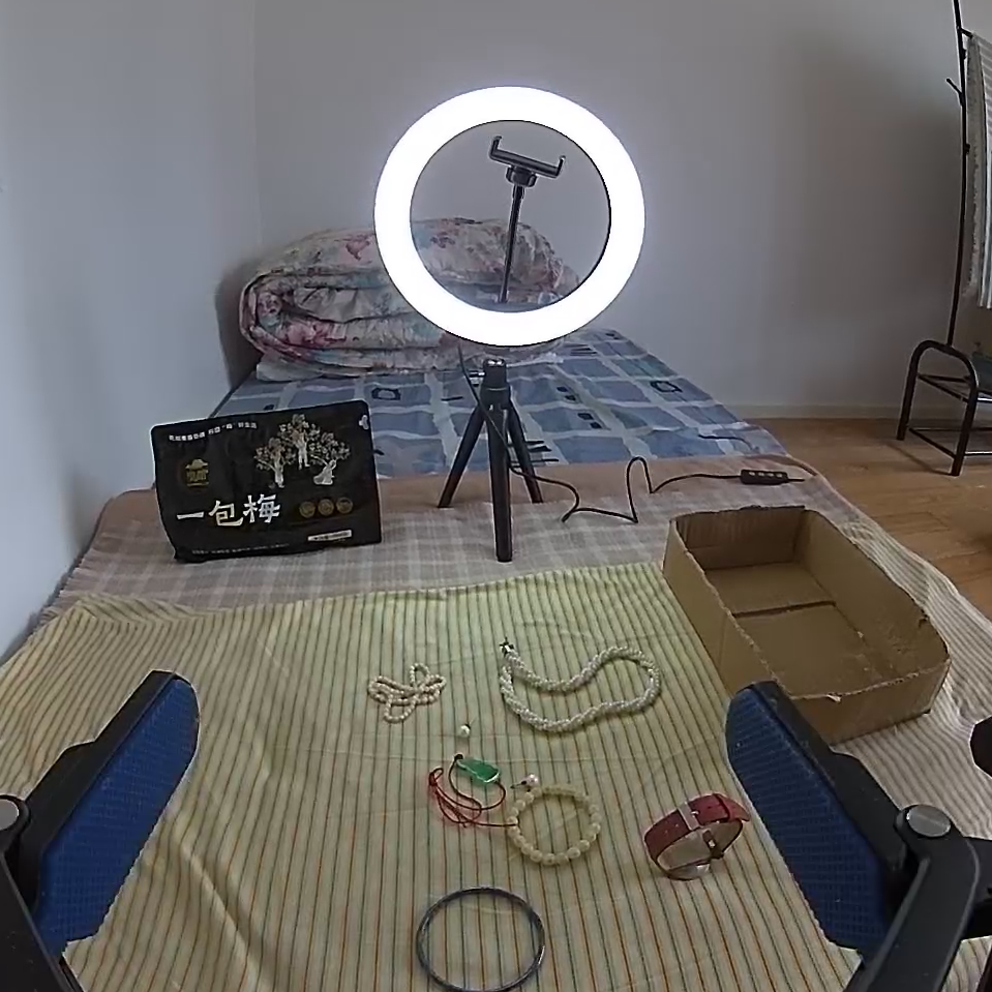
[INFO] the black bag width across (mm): 147
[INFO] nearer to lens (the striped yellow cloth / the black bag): striped yellow cloth
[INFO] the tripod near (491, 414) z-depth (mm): 652
